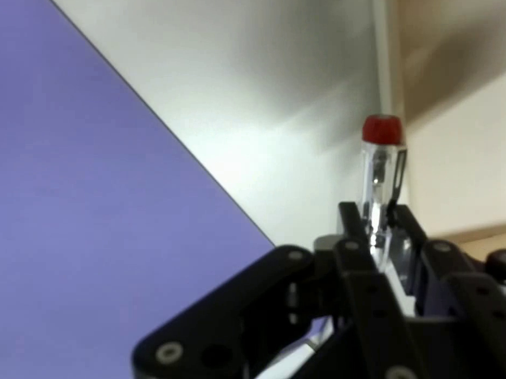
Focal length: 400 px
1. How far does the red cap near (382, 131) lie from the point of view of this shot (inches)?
6.2 inches from the camera.
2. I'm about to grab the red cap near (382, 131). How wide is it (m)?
roughly 0.016 meters
